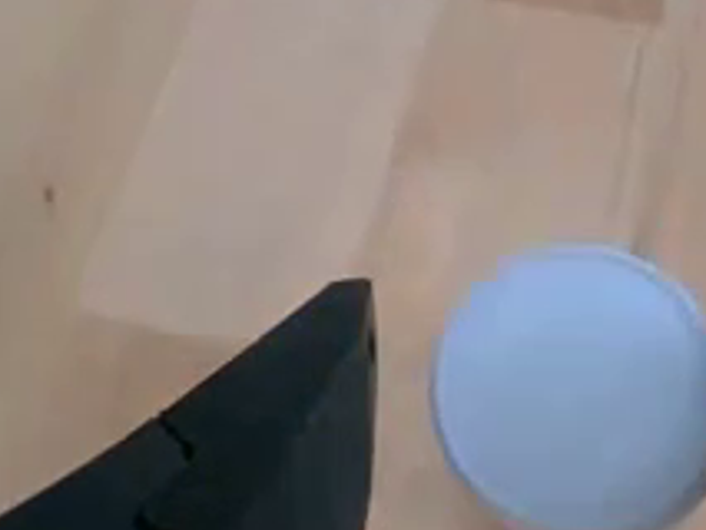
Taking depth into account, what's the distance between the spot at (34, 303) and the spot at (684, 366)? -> 11.4 cm
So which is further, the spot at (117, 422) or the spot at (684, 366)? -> the spot at (117, 422)
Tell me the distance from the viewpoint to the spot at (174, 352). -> 17.0 cm
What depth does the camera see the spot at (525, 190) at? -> 16.8 cm
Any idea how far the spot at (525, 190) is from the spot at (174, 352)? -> 5.9 cm
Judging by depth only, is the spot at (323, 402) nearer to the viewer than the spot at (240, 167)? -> yes
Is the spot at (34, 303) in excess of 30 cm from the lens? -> no
